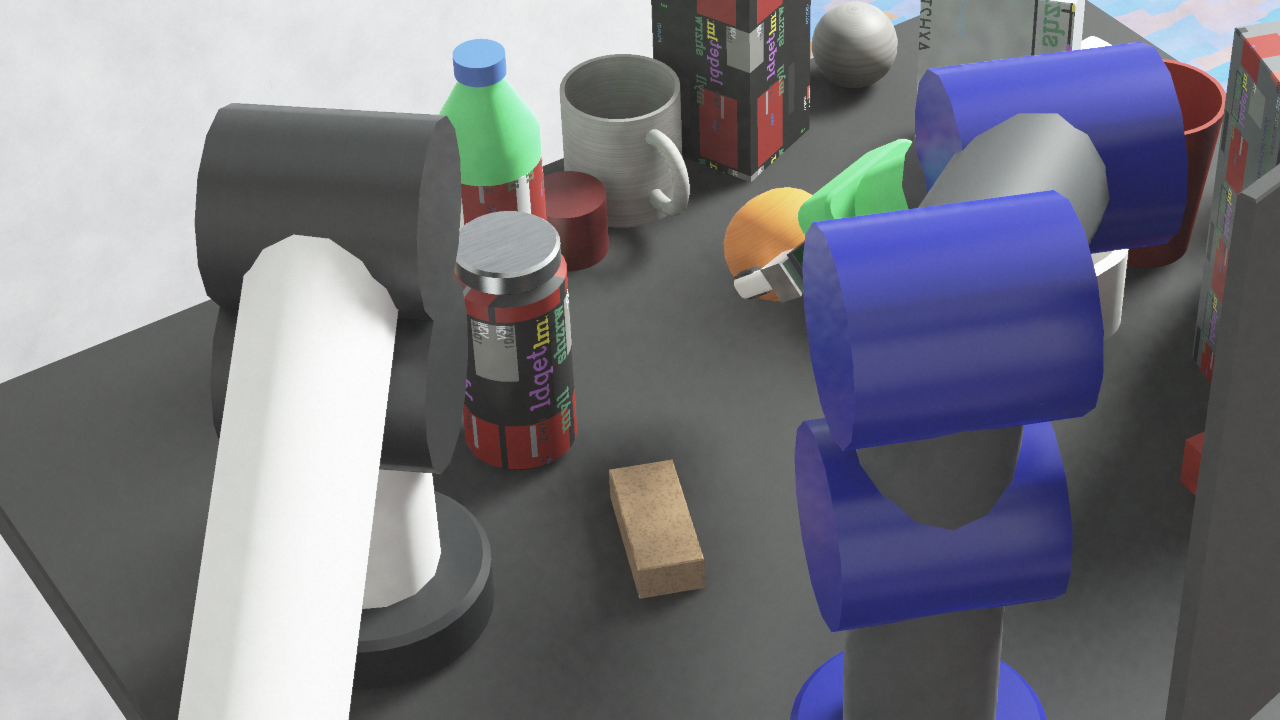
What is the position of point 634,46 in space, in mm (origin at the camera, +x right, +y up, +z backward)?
(-4, 251, -2132)

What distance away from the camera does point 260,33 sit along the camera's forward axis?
1921 mm

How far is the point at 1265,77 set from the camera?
4.522ft

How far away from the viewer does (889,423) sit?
1.083m

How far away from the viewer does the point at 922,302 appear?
1065 millimetres

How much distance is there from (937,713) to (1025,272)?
0.258 meters

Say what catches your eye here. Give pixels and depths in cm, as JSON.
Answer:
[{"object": "mug", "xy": [630, 145], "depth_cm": 162.4}, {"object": "ball", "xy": [854, 44], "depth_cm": 173.3}]

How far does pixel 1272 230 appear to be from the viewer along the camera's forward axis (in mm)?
953

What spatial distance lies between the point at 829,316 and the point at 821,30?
2.228 ft

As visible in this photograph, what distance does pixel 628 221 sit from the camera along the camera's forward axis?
166.1 cm

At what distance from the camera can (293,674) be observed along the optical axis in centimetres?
114.3

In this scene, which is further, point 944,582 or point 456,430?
point 456,430

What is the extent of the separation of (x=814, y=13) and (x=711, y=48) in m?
1.673

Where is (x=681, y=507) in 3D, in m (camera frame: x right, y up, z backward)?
(0.022, -0.079, -1.434)

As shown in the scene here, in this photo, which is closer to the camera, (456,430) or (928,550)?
(928,550)

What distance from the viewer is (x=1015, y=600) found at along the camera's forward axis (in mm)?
1186

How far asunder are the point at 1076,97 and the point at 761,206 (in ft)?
0.902

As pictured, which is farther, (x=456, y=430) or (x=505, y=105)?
(x=505, y=105)
